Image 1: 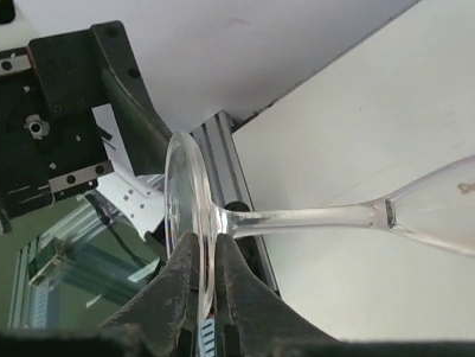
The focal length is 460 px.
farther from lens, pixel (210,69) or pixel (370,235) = pixel (210,69)
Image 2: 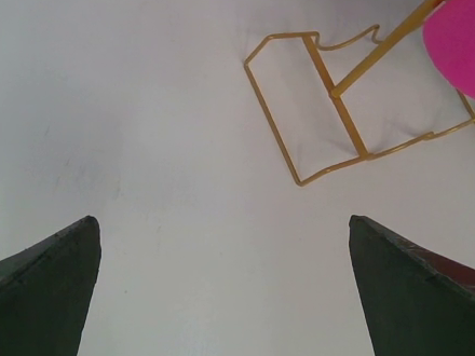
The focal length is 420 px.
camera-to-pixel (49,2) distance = 39 cm
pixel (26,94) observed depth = 35 cm
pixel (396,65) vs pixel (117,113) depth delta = 19 cm
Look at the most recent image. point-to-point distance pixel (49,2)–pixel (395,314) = 41 cm
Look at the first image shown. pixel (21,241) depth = 102 cm
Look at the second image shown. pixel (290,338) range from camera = 38 cm
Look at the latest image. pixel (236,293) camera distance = 37 cm
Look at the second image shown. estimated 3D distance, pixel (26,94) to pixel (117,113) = 8 cm
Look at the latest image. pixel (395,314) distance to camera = 11 cm
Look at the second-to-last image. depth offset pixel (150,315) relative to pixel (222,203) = -63 cm
